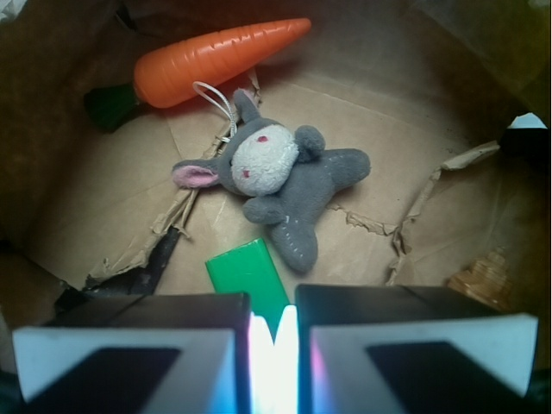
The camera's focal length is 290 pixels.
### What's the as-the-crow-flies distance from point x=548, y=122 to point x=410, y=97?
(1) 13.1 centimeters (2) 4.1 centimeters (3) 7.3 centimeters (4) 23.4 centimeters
(3) 7.3 centimeters

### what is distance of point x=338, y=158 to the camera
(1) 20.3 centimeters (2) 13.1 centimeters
(2) 13.1 centimeters

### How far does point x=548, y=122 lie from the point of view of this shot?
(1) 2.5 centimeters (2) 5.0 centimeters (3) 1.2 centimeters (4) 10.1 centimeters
(4) 10.1 centimeters

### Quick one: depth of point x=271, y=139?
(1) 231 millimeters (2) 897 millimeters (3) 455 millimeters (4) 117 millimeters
(4) 117 millimeters

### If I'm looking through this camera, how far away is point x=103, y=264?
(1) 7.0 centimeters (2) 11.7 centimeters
(2) 11.7 centimeters

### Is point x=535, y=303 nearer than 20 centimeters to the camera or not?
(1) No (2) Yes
(2) Yes

